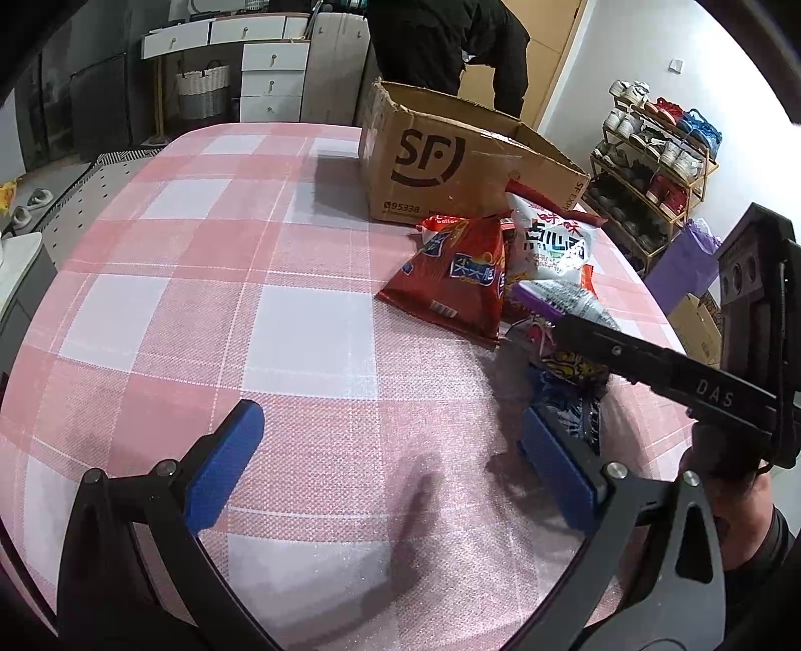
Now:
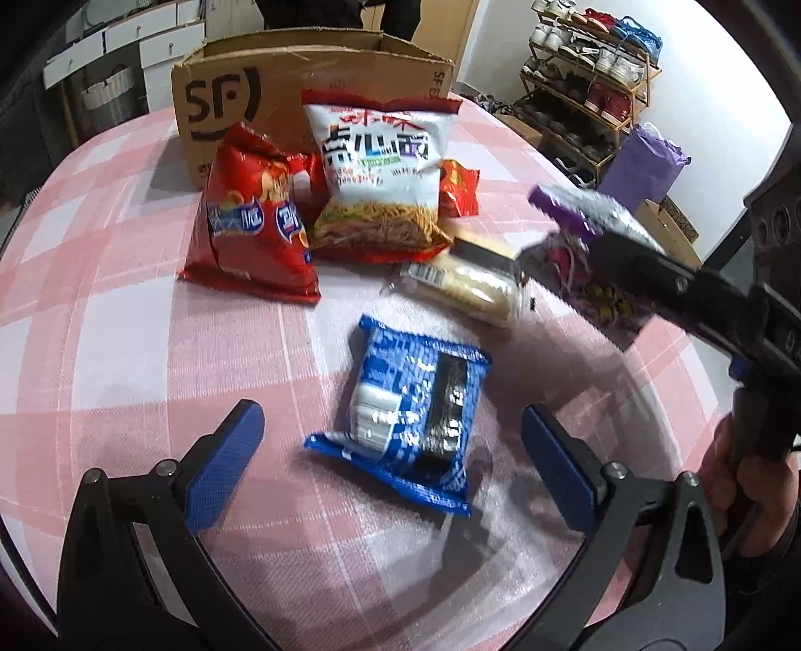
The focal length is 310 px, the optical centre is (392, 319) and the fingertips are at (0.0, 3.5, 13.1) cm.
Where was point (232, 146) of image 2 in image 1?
[500, 220]
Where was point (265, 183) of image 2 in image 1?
[502, 252]
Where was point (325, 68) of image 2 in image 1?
[511, 159]
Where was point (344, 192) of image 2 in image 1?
[539, 272]
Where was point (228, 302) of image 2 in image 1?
[426, 329]
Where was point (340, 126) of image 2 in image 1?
[538, 221]
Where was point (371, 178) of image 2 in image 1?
[554, 266]
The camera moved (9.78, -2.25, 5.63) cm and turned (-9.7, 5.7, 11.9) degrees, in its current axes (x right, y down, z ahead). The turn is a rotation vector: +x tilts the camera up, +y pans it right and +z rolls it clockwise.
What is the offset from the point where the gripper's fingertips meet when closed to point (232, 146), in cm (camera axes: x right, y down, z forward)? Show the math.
Same point in image 1: (500, 220)
Lens distortion: too large to triangulate
Depth by eye ≈ 11.6 cm
Right of the camera ≈ -7.6 cm
Down from the camera ≈ -8.2 cm
From the fingertips = (right, down, depth) - fingertips = (-7.6, -8.2, 11.6) - (0.0, 3.5, 13.1) = (-7.6, -11.7, -1.5) cm
Between the fingers? no
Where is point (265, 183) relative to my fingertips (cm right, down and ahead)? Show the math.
Same point in image 1: (502, 252)
Lens distortion: too large to triangulate
Depth by eye ≈ 12.7 cm
Right of the camera ≈ -6.0 cm
Down from the camera ≈ -6.4 cm
From the fingertips = (right, down, depth) - fingertips = (-6.0, -6.4, 12.7) - (0.0, 3.5, 13.1) = (-6.0, -9.9, -0.4) cm
Between the fingers? no
